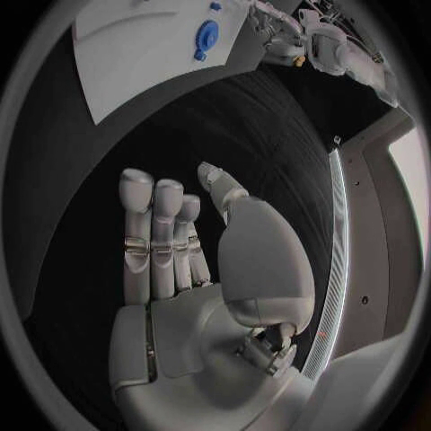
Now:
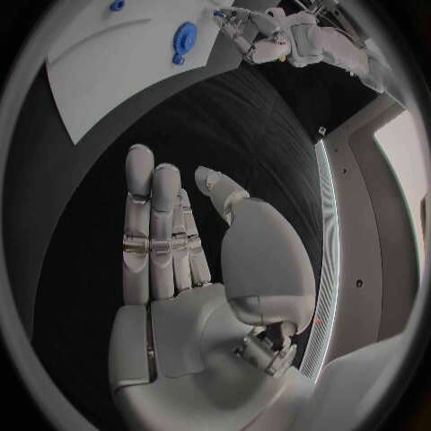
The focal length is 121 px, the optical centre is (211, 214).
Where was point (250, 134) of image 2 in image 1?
[265, 137]
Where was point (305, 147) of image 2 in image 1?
[319, 155]
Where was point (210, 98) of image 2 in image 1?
[226, 98]
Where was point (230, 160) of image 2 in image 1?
[244, 161]
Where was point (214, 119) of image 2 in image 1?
[229, 120]
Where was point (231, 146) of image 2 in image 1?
[245, 148]
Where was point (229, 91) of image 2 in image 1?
[245, 93]
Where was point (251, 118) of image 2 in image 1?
[266, 121]
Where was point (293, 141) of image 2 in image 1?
[307, 148]
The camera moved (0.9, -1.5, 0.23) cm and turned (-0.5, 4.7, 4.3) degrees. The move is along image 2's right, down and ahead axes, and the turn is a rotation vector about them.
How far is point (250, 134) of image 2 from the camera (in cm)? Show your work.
In image 1: (265, 137)
Lens distortion: too large to triangulate
Estimated depth ≈ 104.7 cm
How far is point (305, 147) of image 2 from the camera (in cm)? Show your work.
In image 1: (319, 155)
Lens distortion: too large to triangulate
Estimated depth ≈ 173.5 cm
